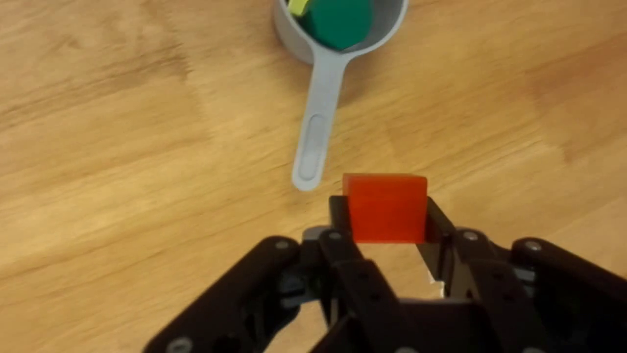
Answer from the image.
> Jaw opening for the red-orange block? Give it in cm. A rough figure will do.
3cm
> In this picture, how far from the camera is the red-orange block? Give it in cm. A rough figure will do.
16cm
